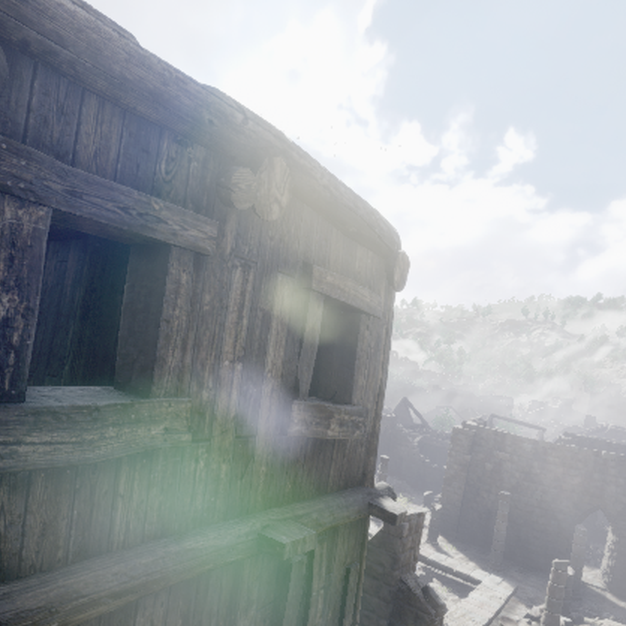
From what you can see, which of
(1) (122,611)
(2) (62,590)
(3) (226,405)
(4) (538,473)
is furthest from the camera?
(4) (538,473)

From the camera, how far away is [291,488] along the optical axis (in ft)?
13.1

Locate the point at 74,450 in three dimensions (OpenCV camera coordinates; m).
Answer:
(-1.20, 0.69, 2.28)

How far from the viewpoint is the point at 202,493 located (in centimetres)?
311

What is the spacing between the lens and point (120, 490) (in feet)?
8.49

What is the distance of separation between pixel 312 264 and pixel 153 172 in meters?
1.50

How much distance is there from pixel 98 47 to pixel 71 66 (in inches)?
6.7

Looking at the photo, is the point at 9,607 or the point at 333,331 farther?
the point at 333,331

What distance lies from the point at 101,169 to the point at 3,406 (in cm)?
128

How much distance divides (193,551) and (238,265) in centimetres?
190

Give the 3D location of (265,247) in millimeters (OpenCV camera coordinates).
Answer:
(-357, -466, 3553)

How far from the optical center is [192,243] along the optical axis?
2882mm

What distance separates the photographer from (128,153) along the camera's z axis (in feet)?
8.63

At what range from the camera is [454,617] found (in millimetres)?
17544

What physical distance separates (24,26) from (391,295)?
13.0 ft

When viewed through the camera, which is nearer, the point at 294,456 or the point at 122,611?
the point at 122,611

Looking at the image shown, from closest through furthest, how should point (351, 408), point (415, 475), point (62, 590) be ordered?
point (62, 590)
point (351, 408)
point (415, 475)

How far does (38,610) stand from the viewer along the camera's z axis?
207cm

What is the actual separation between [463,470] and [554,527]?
5.36m

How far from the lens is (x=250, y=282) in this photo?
3.43 m

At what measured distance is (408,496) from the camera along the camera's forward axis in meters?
35.6

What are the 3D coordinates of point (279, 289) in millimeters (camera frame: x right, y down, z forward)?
(-270, -167, 3705)

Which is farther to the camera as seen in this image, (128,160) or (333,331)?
(333,331)
